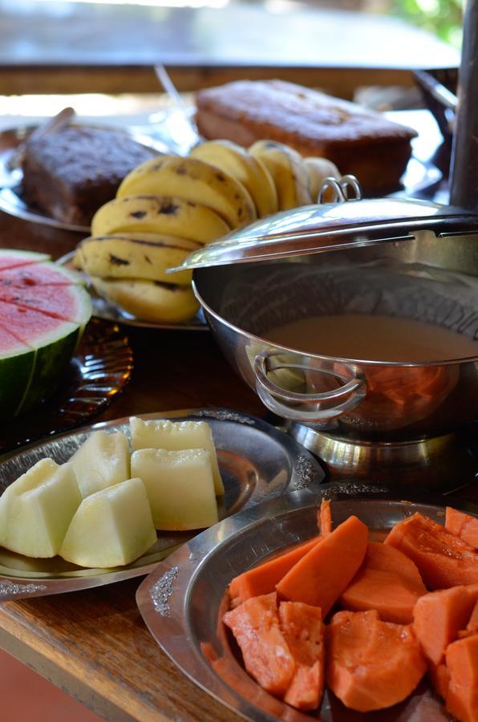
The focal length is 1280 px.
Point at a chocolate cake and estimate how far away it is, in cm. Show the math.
Position in the image: (308, 128)
Endpoints: (196, 95), (409, 157)
Size in the image = √((409 − 196)² + (157 − 95)²) = 222 px
Actual size ≈ 25.3 cm
Distance from the camera = focal length × actual size / size in the image = 1280 × 25.3 / 222 = 145.9 cm
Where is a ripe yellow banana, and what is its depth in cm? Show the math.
Position in the image: (192, 186)
Endpoints: (132, 170), (253, 204)
Size in the image = √((253 − 132)² + (204 − 170)²) = 126 px
Actual size ≈ 10.2 cm
Distance from the camera = focal length × actual size / size in the image = 1280 × 10.2 / 126 = 103.6 cm
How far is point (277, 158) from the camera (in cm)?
112.7
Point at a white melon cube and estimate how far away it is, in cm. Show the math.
Position in the image: (111, 527)
Endpoints: (67, 561), (147, 496)
Size in the image = √((147 − 67)² + (561 − 496)²) = 103 px
Actual size ≈ 6.4 cm
Distance from the camera = focal length × actual size / size in the image = 1280 × 6.4 / 103 = 79.5 cm
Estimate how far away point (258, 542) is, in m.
0.795
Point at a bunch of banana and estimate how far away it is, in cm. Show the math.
Position in the image: (188, 217)
Endpoints: (91, 280), (293, 150)
Size in the image = √((293 − 91)² + (280 − 150)²) = 240 px
Actual size ≈ 19.6 cm
Distance from the camera = focal length × actual size / size in the image = 1280 × 19.6 / 240 = 104.5 cm
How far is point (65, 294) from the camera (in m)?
1.017
